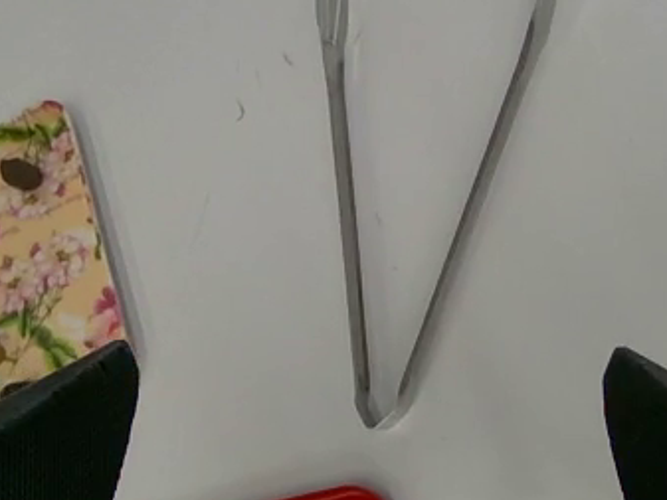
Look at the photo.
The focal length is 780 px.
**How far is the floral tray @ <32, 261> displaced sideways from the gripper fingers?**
left: 21.6 centimetres

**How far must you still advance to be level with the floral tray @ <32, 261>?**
23.3 centimetres

